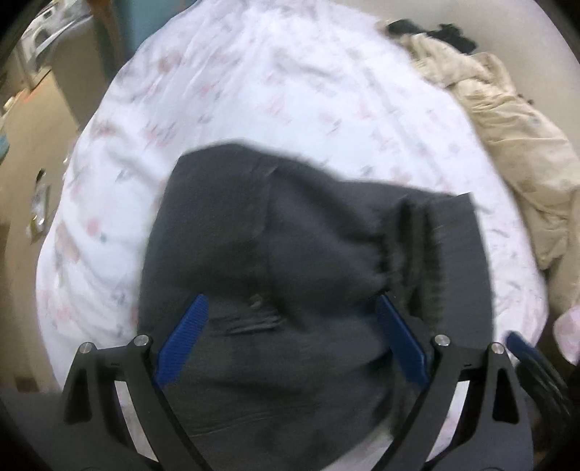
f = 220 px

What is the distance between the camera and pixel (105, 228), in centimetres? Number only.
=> 15.7
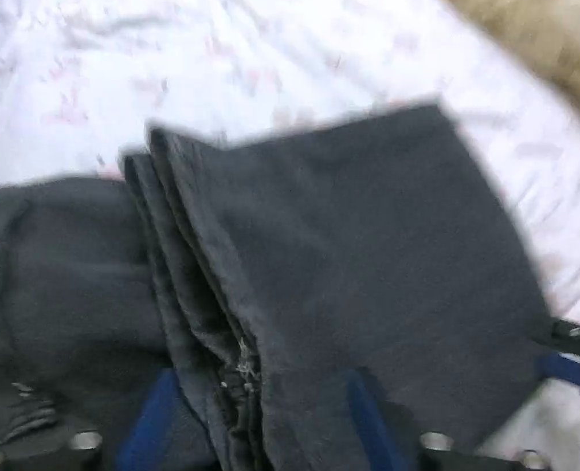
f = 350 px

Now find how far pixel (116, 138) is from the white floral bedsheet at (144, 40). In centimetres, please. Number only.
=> 15.8
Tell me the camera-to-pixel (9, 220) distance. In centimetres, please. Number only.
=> 14.0
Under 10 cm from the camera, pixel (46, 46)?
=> no
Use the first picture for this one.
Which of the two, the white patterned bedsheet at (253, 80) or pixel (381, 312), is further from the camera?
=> white patterned bedsheet at (253, 80)
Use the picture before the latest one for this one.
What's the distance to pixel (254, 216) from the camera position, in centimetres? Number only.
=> 14.5
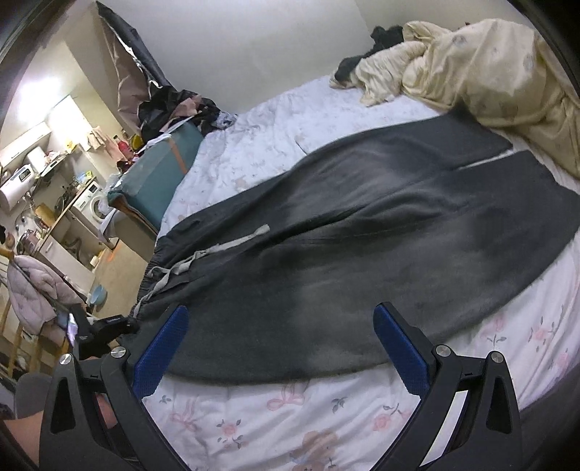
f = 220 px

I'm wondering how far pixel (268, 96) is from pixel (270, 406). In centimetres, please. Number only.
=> 171.7
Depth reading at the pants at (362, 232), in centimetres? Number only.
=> 30.4
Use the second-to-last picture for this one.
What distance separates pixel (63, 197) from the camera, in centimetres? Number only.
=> 15.6
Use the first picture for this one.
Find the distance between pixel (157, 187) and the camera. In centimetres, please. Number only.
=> 19.0
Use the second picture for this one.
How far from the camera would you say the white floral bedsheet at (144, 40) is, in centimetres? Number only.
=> 32.7
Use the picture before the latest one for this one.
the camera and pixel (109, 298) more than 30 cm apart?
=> no
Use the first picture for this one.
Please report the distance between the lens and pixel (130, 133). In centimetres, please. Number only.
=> 19.7
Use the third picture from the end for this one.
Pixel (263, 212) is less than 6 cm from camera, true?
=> no
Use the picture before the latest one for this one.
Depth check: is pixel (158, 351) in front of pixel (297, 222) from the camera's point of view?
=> yes
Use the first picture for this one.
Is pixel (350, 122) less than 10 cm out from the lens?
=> no
